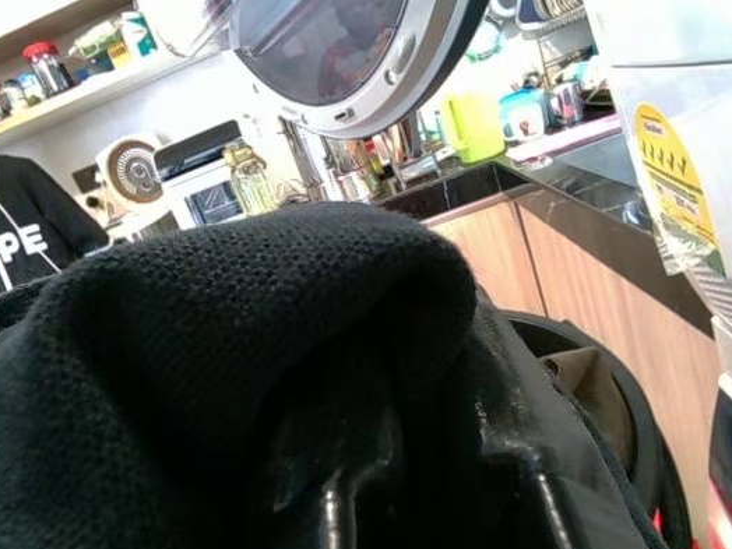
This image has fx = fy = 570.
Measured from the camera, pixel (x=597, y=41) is 31.1 cm away.
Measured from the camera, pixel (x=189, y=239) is 6.1 cm away.
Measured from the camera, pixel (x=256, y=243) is 6.1 cm away.
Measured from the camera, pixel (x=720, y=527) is 41.3 cm away.
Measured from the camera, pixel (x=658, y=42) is 23.7 cm away.
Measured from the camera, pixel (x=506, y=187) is 131.9 cm away.
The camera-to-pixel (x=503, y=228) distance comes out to 134.7 cm.
